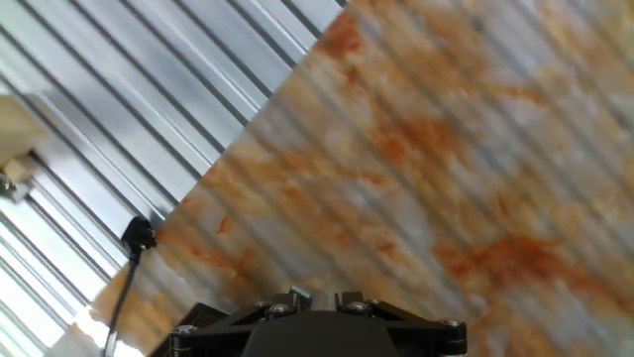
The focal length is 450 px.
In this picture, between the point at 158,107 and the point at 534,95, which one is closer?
the point at 534,95

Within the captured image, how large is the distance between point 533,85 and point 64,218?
531 mm

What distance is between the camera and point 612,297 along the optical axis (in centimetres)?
48.1

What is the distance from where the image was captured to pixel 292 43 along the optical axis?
471 millimetres

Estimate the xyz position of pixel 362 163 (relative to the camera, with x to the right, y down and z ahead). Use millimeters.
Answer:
(44, -23, 482)

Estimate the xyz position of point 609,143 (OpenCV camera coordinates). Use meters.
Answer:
(0.297, -0.043, 0.461)

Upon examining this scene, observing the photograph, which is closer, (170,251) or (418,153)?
(418,153)

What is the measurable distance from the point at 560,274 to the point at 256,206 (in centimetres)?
33.6

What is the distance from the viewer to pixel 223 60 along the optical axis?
0.479 meters

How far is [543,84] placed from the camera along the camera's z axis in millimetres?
458

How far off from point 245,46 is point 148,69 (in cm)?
11.0

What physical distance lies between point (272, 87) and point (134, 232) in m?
0.214

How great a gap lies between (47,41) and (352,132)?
1.140 ft

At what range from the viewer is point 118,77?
48.9 centimetres

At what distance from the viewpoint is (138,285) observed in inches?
20.32

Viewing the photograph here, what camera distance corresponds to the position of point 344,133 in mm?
479

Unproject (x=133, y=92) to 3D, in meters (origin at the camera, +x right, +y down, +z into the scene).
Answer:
(-0.205, -0.100, 0.490)

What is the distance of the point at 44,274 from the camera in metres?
0.524

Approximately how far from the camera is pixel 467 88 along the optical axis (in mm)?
464

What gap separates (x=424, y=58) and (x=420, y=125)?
0.069 m

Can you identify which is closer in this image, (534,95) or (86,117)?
(534,95)
